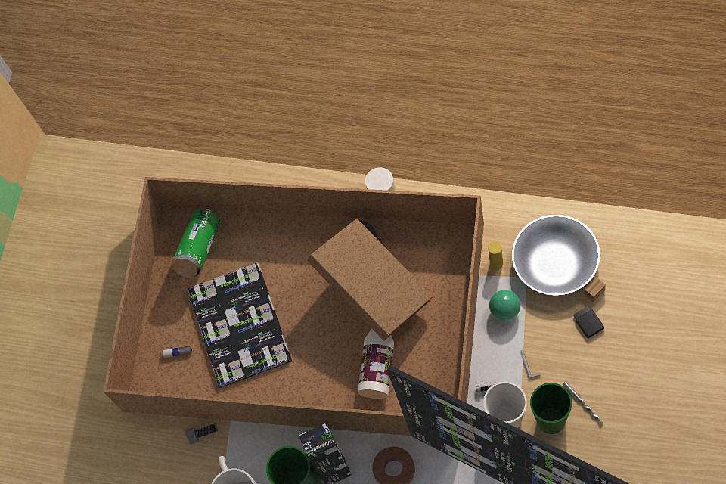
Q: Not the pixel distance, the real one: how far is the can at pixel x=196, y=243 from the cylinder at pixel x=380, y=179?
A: 1.1 feet
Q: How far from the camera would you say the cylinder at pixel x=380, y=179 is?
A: 8.4 feet
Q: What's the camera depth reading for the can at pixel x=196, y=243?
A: 8.2 feet
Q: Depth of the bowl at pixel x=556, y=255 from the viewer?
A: 8.2 feet
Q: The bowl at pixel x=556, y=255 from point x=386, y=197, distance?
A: 1.0 feet
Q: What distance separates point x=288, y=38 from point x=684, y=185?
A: 3.7 feet
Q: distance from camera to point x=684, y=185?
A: 11.5 feet
